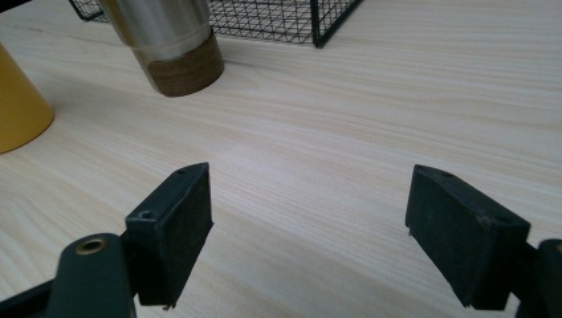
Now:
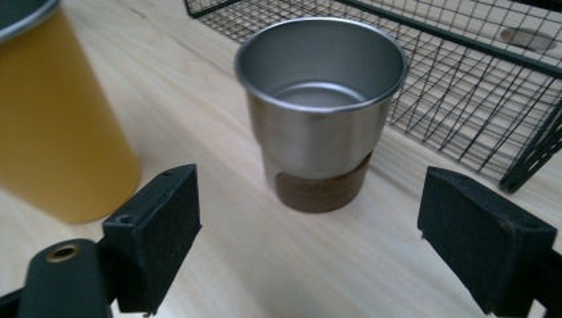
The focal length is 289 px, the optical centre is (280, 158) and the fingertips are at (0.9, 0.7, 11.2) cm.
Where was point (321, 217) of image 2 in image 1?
[194, 94]
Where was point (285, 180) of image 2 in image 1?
[155, 67]
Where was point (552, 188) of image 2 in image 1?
[349, 38]
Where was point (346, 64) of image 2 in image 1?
out of view
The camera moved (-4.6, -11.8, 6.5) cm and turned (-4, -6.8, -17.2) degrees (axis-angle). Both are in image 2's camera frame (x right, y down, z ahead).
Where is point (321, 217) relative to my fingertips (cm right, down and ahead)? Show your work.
Match in image 1: (194, 94)
Lens distortion: small
Without the rotation = (194, 94) rotated by (4, 6.8, 17.2) degrees = (254, 57)
Disparity in y = 57 − 217 = -160 px
Pixels from centre = 57 − 158 = -101 px
Depth = (focal length × move down − pixels from centre × move ahead) / disparity = (289 × (-11.8) − (-101) × 6.5) / (-160) = (-3410.2 − (-656.5)) / (-160) = -2753.7 / (-160) = 17.2 cm
Right of the camera = (x − centre x) × depth / focal length = (321 − 280) × 17.2 / 289 = 2.4 cm
Down from the camera = (y − centre y) × depth / focal length = (217 − 158) × 17.2 / 289 = 3.5 cm
Offset = (right, down, depth) − fingertips = (2.4, 3.5, 17.2) − (0.9, 0.7, 11.2) = (1.5, 2.8, 6.0) cm
Between the fingers? no
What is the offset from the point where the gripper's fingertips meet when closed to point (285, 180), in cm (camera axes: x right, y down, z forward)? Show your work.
Match in image 1: (155, 67)
Lens distortion: small
Without the rotation = (155, 67) rotated by (4, 6.8, 17.2) degrees = (225, 21)
Disparity in y = 21 − 180 = -159 px
Pixels from centre = 21 − 158 = -137 px
Depth = (focal length × move down − pixels from centre × move ahead) / disparity = (289 × (-11.8) − (-137) × 6.5) / (-159) = (-3410.2 − (-890.5)) / (-159) = -2519.7 / (-159) = 15.8 cm
Right of the camera = (x − centre x) × depth / focal length = (285 − 280) × 15.8 / 289 = 0.3 cm
Down from the camera = (y − centre y) × depth / focal length = (180 − 158) × 15.8 / 289 = 1.2 cm
Offset = (right, down, depth) − fingertips = (0.3, 1.2, 15.8) − (0.9, 0.7, 11.2) = (-0.6, 0.5, 4.6) cm
Between the fingers? no
